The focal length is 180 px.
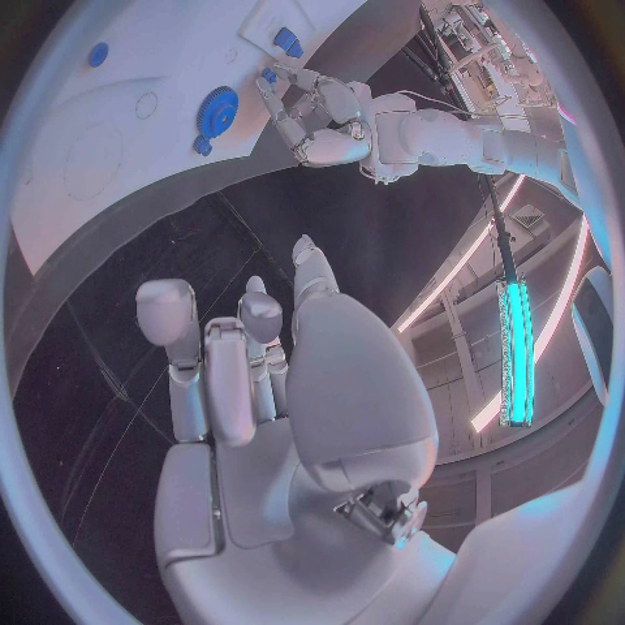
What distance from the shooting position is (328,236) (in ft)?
2.844

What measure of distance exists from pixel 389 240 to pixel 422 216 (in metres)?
0.207

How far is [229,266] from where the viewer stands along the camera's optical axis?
796mm

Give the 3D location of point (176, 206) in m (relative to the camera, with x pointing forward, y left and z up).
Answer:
(0.230, 0.220, 0.142)

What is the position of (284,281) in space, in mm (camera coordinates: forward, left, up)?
(1031, 132, 140)

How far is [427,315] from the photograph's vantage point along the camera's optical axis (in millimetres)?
2463

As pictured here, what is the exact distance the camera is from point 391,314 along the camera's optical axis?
3.750ft

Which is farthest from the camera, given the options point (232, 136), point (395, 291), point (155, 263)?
point (395, 291)

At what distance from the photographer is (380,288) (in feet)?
3.363

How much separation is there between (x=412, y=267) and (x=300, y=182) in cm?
72.8

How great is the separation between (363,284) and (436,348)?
213.6cm

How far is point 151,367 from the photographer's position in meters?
0.502

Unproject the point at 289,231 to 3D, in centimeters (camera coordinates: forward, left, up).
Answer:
(87.0, 8.8, 33.1)

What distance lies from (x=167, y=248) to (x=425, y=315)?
10.376ft

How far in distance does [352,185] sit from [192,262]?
2.506 ft

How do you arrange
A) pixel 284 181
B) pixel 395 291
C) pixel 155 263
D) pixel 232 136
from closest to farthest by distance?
pixel 232 136
pixel 155 263
pixel 284 181
pixel 395 291

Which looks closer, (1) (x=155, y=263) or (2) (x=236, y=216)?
(1) (x=155, y=263)

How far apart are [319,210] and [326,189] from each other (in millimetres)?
88

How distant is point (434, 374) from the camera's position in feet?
6.945

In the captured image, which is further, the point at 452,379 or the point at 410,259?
the point at 452,379

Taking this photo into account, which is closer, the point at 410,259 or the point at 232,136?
the point at 232,136

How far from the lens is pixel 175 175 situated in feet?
0.590

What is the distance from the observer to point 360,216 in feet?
2.608
